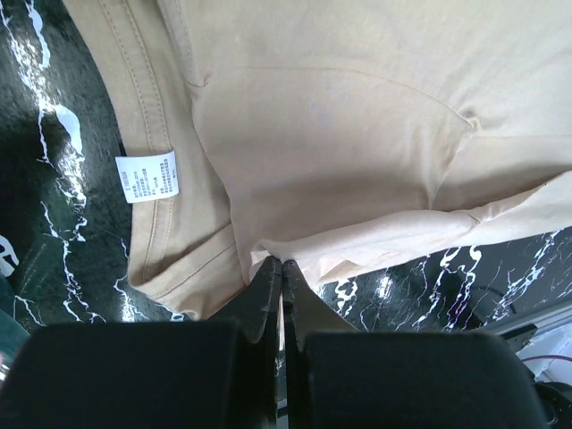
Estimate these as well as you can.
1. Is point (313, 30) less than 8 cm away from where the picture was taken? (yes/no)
no
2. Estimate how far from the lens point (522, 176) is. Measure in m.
It's about 0.340 m away.
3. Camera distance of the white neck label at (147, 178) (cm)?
Somewhere near 19.9 cm.
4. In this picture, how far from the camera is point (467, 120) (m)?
Roughly 0.272 m.
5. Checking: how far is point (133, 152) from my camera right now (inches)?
It's 7.6 in away.
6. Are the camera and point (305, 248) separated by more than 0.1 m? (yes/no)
yes
